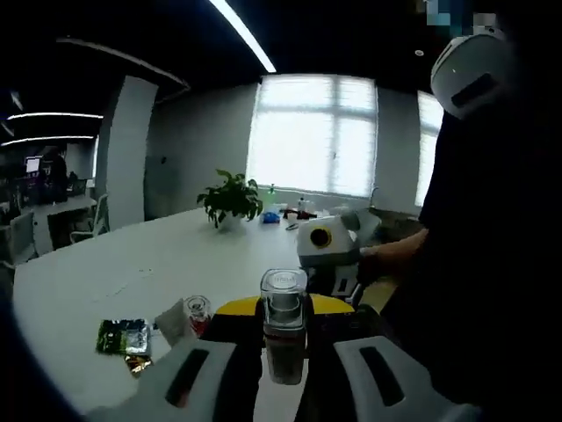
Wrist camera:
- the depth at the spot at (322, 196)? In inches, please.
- about 95in
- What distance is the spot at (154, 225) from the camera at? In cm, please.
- about 98cm
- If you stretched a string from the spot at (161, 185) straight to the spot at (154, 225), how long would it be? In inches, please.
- about 104in
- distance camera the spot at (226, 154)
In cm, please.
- about 265cm
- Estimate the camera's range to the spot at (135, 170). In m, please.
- about 2.20m
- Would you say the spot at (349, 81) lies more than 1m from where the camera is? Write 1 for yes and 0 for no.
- 1
